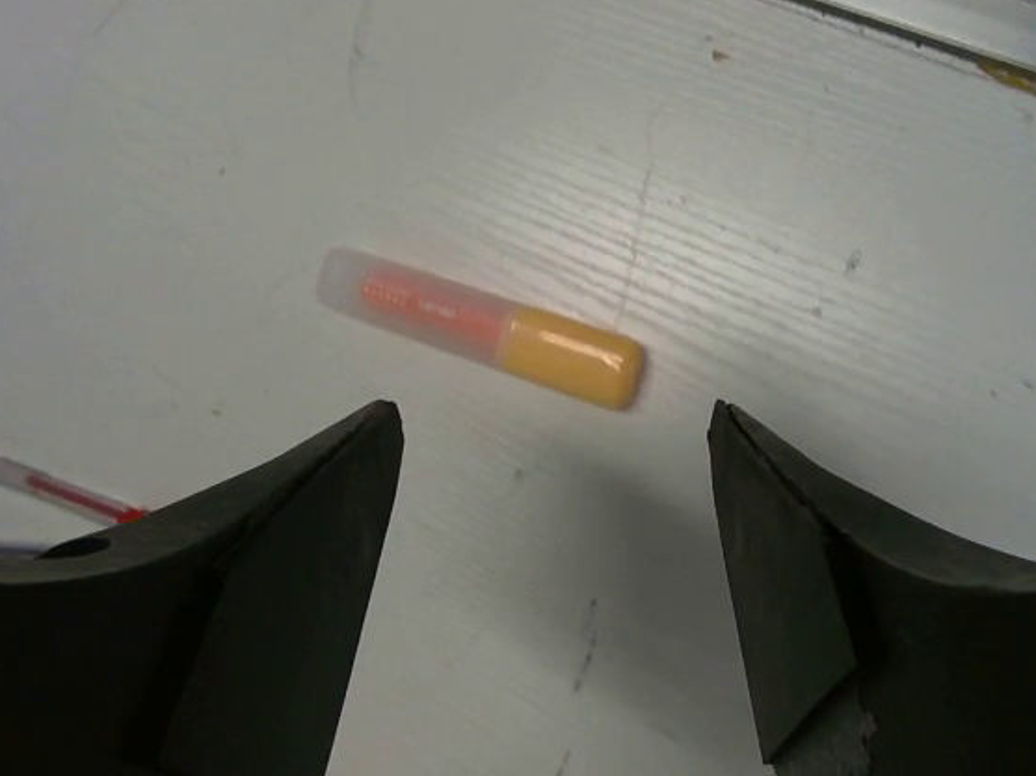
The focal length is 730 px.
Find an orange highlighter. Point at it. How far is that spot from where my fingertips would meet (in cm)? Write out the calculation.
Where the fingertips would meet: at (553, 421), depth: about 14.9 cm
Orange highlighter: at (482, 328), depth: about 24.5 cm
Ahead = object depth - fingertip depth = 24.5 - 14.9 = 9.6 cm
Right of the fingertips: about -2.8 cm
Down from the fingertips: about -2.1 cm
Distance = sqrt(ahead^2 + right^2 + down^2) = sqrt(9.6^2 + (-2.8)^2 + (-2.1)^2) = 10.2 cm
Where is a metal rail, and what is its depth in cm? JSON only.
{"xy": [956, 13], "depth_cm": 23.5}
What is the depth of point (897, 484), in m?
0.225
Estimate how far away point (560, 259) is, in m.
0.250
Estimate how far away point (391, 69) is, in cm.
26.6
